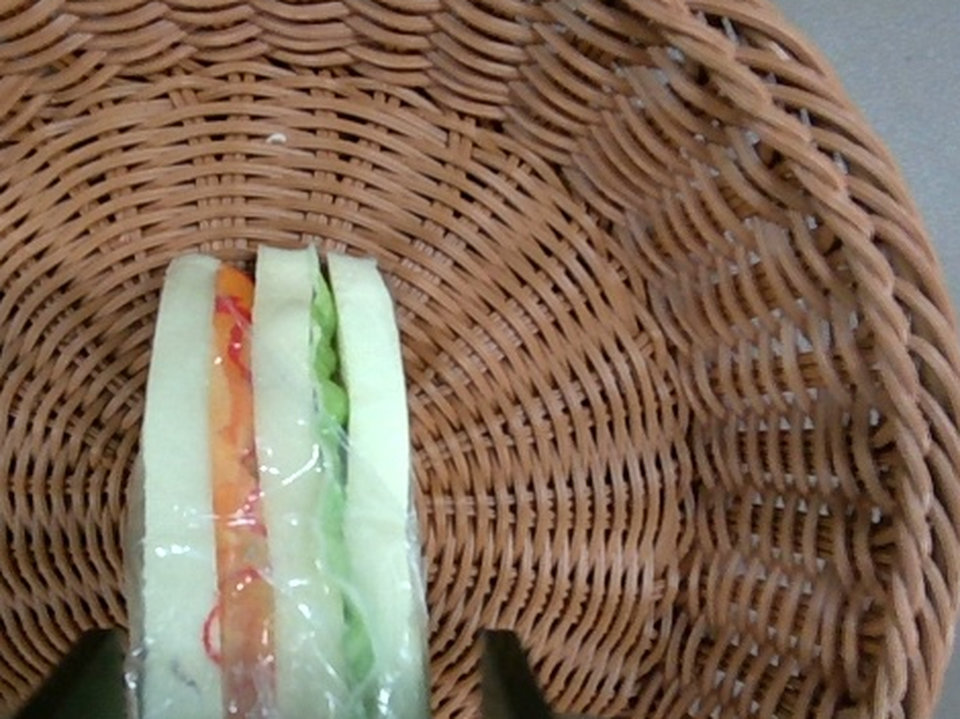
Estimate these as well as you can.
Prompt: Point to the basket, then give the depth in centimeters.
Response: column 685, row 315, 18.3 centimetres

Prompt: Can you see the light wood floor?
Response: No

